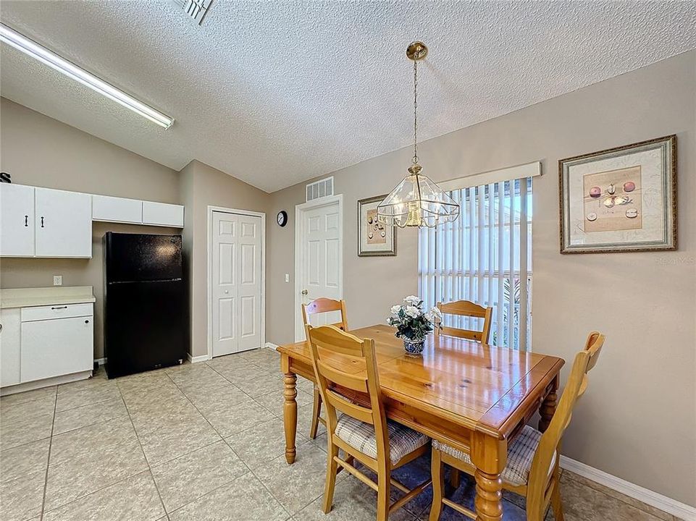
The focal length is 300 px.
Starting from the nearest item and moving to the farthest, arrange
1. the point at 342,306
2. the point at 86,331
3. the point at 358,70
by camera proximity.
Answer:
the point at 358,70 < the point at 342,306 < the point at 86,331

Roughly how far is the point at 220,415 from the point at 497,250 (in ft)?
8.82

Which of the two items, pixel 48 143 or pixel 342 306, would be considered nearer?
pixel 342 306

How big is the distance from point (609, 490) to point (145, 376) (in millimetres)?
4248

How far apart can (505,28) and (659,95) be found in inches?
37.2

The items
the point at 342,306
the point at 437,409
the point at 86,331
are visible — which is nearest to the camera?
the point at 437,409

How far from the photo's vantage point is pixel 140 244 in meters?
3.48

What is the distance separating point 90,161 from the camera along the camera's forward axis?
12.4 ft

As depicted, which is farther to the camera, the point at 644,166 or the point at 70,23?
the point at 70,23

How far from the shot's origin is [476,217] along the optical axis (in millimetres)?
2410

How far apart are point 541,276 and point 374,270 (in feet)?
5.00

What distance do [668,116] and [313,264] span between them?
11.0 feet

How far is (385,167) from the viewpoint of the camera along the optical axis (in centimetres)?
305

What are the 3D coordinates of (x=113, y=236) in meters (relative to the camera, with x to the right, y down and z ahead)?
(-2.61, -0.27, 3.28)

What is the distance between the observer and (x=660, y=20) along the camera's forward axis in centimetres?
147

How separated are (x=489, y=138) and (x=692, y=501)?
8.06 ft

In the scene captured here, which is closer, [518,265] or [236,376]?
[518,265]

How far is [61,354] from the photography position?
3.13m

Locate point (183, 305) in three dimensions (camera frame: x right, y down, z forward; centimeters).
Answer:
(-216, 59, 388)

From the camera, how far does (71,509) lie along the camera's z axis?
1579 mm

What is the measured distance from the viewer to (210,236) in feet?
13.3

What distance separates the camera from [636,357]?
67.7 inches

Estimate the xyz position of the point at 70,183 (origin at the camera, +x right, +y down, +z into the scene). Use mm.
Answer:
(-3427, -953, 3648)
